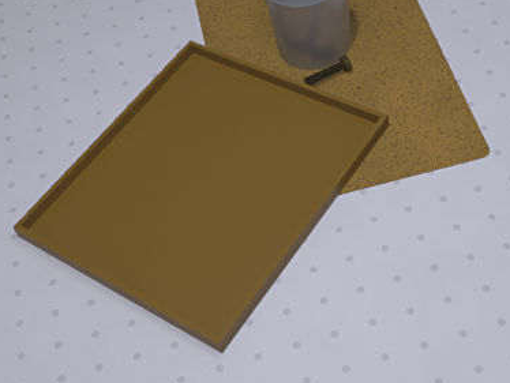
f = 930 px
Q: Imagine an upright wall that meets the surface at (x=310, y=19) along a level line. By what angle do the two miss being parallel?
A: 1 degree
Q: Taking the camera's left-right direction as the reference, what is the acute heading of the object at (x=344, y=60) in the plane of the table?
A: 25 degrees
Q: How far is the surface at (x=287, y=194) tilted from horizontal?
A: 0 degrees
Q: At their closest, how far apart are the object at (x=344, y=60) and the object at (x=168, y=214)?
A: 0.005 m
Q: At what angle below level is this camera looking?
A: 51 degrees
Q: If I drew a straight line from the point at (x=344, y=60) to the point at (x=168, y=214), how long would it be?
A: 0.260 m
